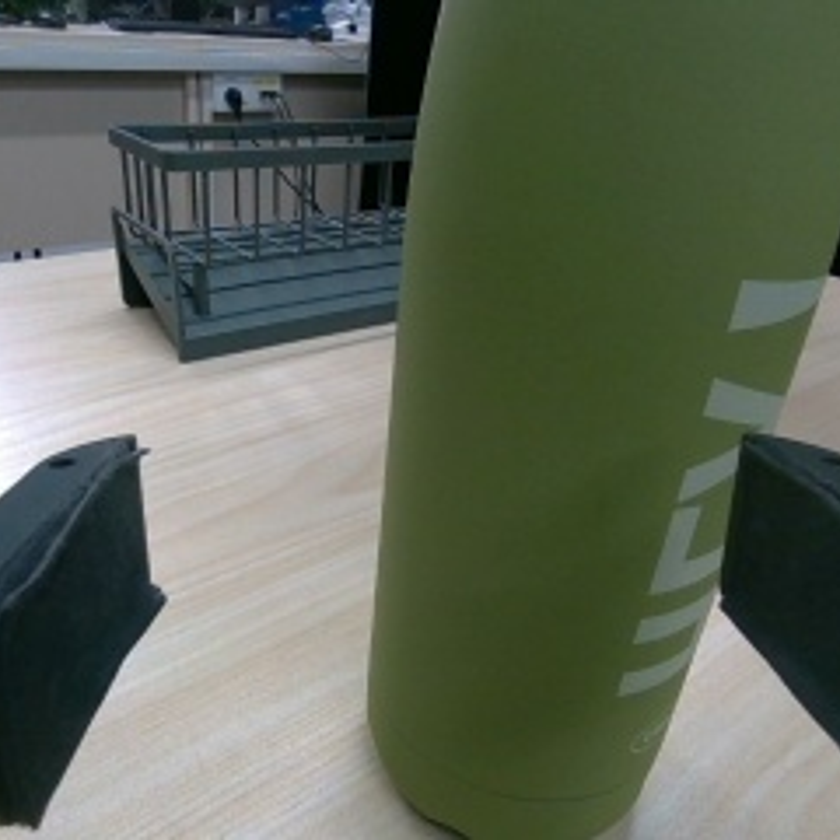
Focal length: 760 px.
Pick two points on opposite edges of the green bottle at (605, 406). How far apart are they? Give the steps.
Real span ≈ 5.6 cm
Edges: (395, 371), (748, 430)
Apparent span = sqrt((748 - 395)^2 + (430 - 371)^2) = 358 px
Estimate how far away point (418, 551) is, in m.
0.138
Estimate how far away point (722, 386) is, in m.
0.109
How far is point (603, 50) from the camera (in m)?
0.093
